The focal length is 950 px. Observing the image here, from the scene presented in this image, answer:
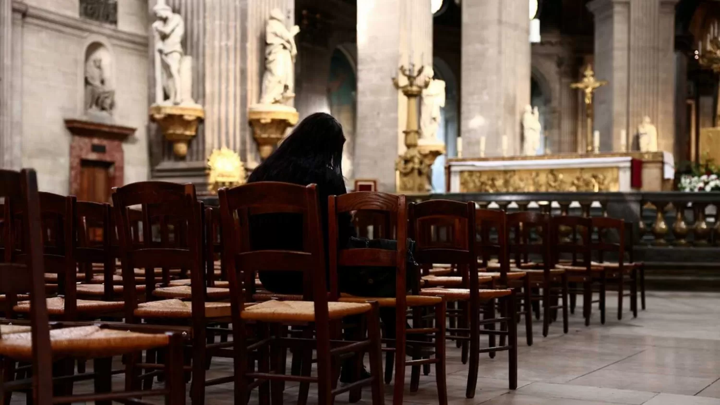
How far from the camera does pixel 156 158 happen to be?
14523 mm

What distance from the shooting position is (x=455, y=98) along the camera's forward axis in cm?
3275

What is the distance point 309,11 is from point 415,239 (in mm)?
21045

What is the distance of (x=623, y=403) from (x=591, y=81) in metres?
17.5

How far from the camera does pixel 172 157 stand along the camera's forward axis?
47.2 ft

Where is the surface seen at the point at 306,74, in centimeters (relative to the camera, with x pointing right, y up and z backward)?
(-143, 343, -2534)

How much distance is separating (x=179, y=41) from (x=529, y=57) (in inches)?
407

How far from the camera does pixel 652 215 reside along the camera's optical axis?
13.9 meters

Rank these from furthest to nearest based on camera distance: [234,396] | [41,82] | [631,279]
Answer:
[41,82]
[631,279]
[234,396]

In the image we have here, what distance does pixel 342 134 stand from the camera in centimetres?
467

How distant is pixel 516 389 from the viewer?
4898 millimetres

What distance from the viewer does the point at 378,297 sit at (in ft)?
14.5

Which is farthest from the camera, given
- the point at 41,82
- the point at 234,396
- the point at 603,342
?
the point at 41,82

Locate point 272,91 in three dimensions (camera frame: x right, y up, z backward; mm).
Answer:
(-1299, 1645, -14039)

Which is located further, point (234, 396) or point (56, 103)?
point (56, 103)

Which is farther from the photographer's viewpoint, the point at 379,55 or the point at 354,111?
the point at 354,111

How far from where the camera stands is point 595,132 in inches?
803

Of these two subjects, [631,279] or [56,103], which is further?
[56,103]

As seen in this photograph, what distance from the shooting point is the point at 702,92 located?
34188 millimetres

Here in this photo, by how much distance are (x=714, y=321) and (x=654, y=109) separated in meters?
17.7

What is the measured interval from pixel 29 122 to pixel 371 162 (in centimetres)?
575

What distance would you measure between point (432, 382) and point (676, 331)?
10.6 ft

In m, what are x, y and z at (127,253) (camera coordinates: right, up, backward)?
(-0.96, -0.21, -3.90)
